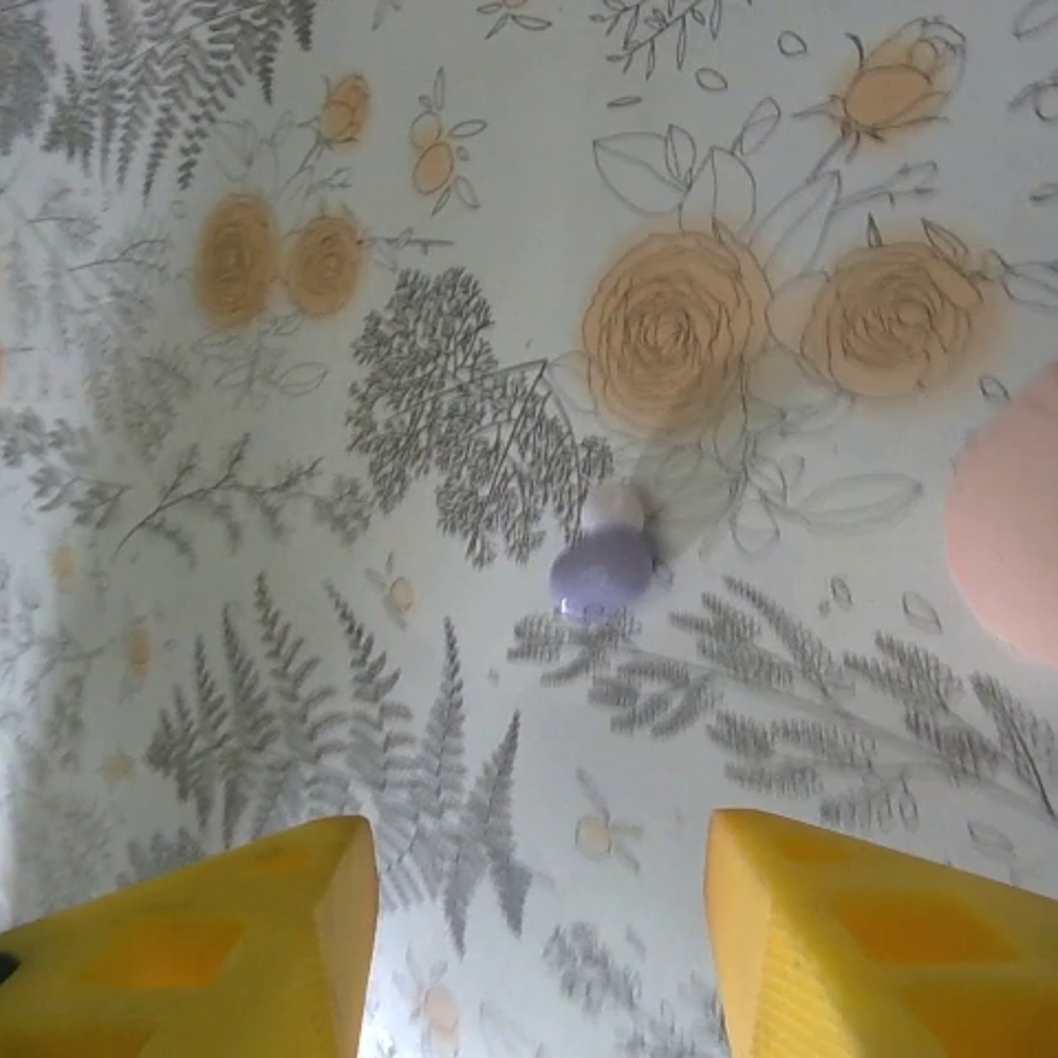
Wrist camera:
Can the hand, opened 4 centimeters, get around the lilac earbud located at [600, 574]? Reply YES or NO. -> YES
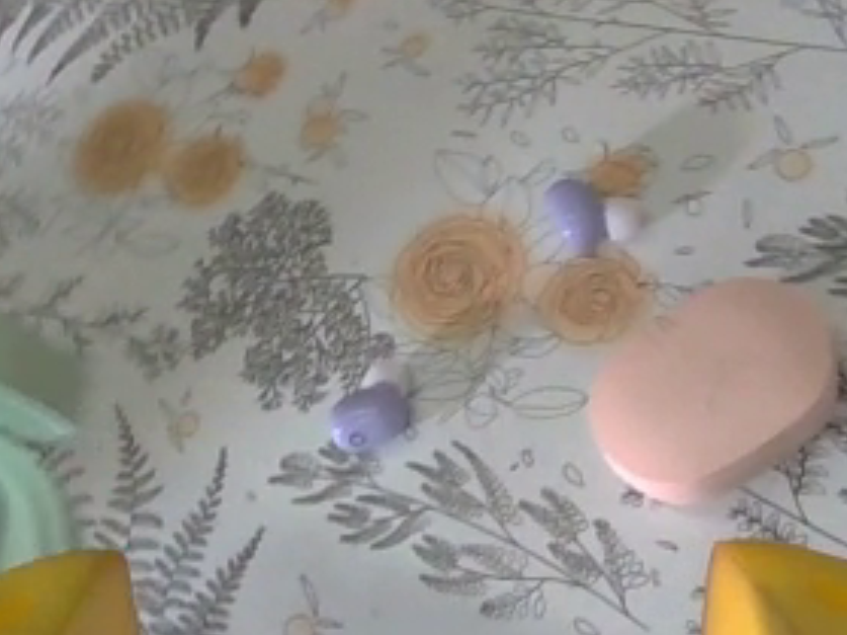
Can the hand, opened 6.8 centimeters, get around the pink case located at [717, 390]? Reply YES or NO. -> YES
